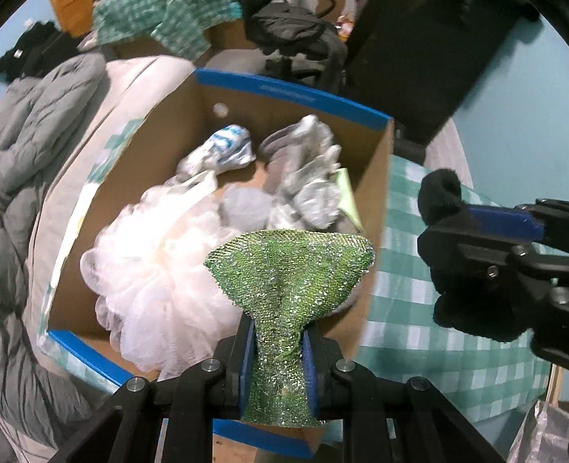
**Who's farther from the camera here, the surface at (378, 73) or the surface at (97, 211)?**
the surface at (378, 73)

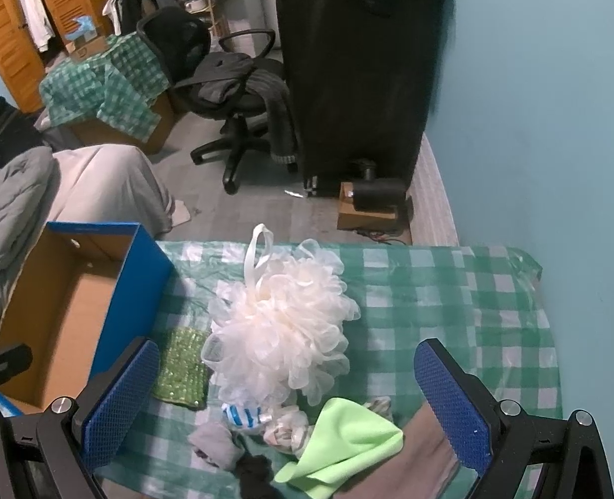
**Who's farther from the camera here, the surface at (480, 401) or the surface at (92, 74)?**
the surface at (92, 74)

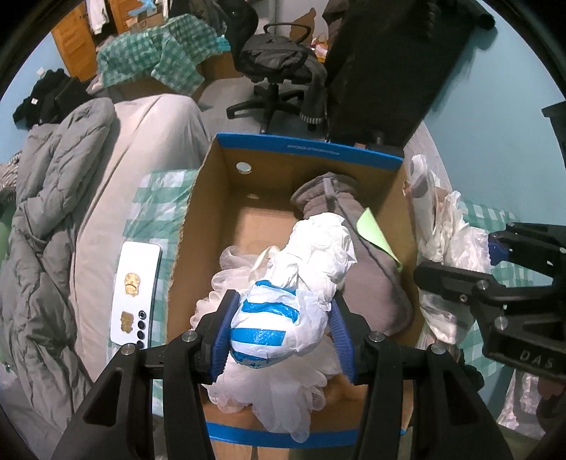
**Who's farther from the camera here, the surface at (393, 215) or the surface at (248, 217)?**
the surface at (248, 217)

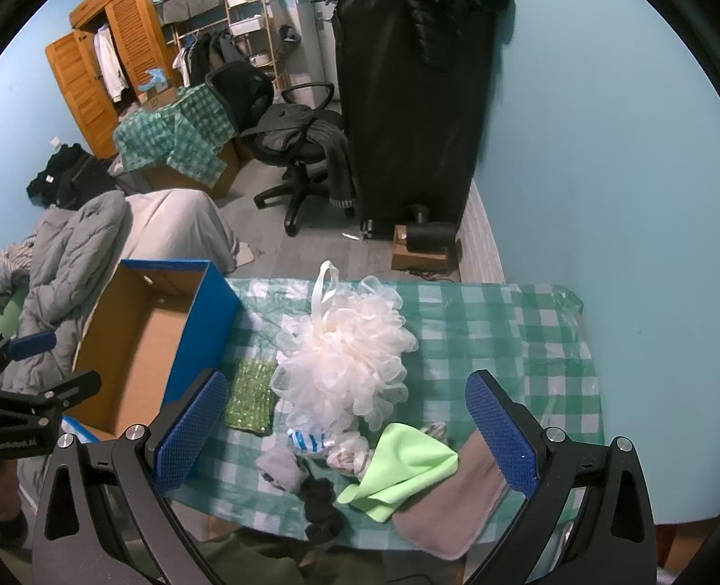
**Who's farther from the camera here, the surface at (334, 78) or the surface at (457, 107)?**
the surface at (334, 78)

